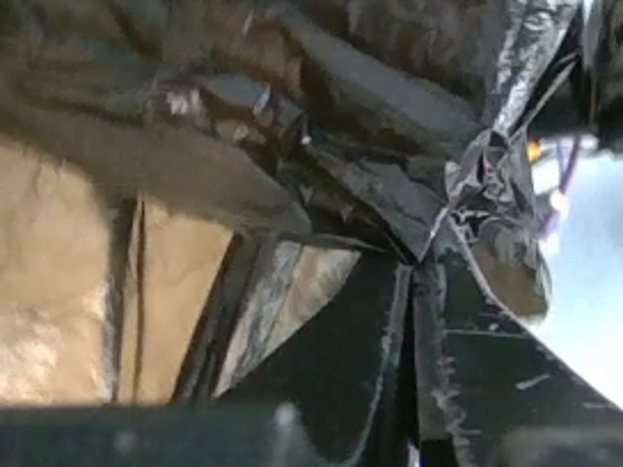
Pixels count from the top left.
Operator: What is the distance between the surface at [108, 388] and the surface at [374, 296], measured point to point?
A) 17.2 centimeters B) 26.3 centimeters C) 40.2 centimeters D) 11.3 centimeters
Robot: B) 26.3 centimeters
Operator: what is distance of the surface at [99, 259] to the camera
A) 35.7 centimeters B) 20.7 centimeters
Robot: A) 35.7 centimeters
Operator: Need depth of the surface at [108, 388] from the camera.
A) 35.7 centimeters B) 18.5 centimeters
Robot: A) 35.7 centimeters
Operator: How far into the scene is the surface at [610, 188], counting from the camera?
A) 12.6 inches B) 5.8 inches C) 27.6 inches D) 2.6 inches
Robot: C) 27.6 inches
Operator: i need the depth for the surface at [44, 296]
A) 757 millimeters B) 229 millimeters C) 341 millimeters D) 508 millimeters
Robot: C) 341 millimeters
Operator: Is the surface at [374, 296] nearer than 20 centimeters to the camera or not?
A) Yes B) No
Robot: A) Yes
